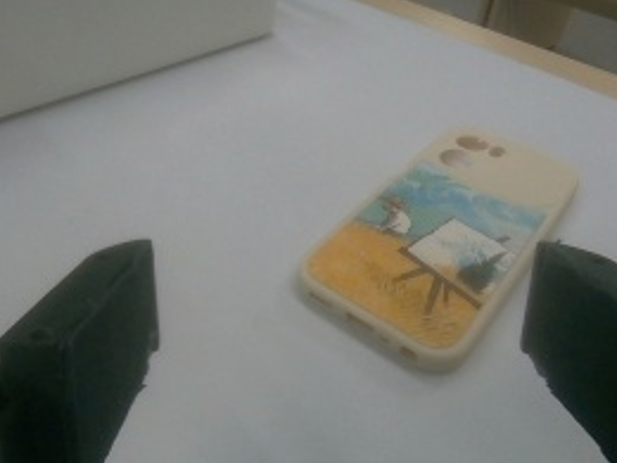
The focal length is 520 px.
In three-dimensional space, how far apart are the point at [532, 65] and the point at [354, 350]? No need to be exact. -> The actual distance between the point at [532, 65] and the point at [354, 350] is close to 14 inches.
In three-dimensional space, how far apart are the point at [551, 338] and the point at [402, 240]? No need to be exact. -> The actual distance between the point at [551, 338] and the point at [402, 240] is close to 6 inches.
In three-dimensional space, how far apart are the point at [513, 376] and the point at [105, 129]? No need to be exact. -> The actual distance between the point at [513, 376] and the point at [105, 129] is close to 11 inches.
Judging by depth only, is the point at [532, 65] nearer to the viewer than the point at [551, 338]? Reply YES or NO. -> NO
